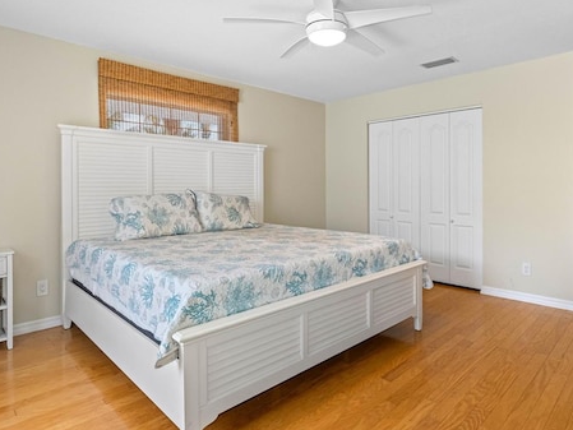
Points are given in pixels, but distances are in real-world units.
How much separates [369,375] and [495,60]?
10.2ft

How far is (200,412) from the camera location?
1729 millimetres

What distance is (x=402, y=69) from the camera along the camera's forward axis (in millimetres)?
3753

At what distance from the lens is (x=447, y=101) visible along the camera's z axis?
4.03 m

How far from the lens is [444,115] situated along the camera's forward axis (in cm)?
410

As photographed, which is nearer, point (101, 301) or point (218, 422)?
point (218, 422)

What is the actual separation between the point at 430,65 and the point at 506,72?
769 millimetres

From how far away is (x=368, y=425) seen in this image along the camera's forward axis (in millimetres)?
1855

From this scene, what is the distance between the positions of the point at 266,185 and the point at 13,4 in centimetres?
287

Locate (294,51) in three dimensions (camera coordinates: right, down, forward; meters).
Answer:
(0.06, -1.20, 2.65)

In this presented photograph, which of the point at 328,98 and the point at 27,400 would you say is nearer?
the point at 27,400

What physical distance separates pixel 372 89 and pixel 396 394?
367cm

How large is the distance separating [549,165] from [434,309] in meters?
1.76

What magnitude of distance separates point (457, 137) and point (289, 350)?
318 cm

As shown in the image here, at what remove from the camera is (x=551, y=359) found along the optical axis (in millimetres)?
2395

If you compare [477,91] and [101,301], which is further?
[477,91]

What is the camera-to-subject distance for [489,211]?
12.3ft

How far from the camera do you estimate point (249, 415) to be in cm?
201

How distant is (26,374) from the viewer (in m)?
2.53

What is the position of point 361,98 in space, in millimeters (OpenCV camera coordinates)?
(1047, -1601, 4939)

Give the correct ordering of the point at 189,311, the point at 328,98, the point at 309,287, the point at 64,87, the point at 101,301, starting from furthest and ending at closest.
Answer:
1. the point at 328,98
2. the point at 64,87
3. the point at 101,301
4. the point at 309,287
5. the point at 189,311

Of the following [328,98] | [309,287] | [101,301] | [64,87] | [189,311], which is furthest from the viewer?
[328,98]

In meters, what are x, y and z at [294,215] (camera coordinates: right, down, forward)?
(0.13, -0.01, 5.11)
